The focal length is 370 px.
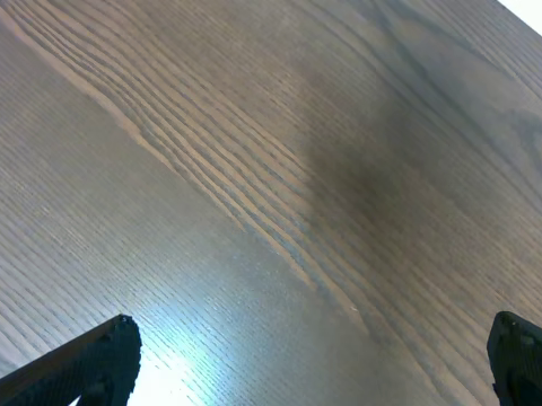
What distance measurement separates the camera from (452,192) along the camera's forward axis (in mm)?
326

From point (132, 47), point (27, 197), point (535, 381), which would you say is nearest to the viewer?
point (535, 381)

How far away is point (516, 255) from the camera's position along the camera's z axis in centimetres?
31.6

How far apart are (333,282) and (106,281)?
18.6 cm

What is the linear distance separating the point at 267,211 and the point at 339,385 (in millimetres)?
156

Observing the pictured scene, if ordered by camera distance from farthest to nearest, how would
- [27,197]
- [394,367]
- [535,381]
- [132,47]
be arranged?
[132,47] → [27,197] → [394,367] → [535,381]

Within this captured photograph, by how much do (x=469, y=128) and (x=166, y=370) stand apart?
1.131 feet

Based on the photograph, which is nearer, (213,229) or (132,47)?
(213,229)

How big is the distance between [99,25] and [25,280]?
0.232 m

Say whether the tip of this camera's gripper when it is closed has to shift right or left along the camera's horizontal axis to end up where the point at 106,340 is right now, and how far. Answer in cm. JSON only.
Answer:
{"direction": "left", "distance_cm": 4.5}

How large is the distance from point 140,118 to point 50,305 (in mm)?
169

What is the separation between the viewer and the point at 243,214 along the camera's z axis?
32.0 cm

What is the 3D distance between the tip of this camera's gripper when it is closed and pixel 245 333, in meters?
0.222

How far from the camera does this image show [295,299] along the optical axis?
30.8 cm

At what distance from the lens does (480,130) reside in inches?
13.27

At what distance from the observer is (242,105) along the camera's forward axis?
1.110ft

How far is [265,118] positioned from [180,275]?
0.156 metres

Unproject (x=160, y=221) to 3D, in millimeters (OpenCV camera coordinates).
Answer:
(-92, 16, 319)

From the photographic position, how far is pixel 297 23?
354 millimetres

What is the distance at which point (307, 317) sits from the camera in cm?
30.5

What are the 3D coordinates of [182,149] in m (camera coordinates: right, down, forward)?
(-0.077, -0.047, 0.330)

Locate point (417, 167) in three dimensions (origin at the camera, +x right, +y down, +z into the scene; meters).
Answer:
(0.136, -0.033, 0.330)

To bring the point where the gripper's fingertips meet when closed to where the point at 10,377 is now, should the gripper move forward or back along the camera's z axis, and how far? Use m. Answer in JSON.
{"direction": "back", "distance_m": 0.027}

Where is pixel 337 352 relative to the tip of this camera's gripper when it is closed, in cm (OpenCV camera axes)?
(4.7, 9.1, 20.6)

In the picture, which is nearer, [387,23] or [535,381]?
[535,381]

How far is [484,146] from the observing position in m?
0.334

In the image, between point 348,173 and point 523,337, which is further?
point 348,173
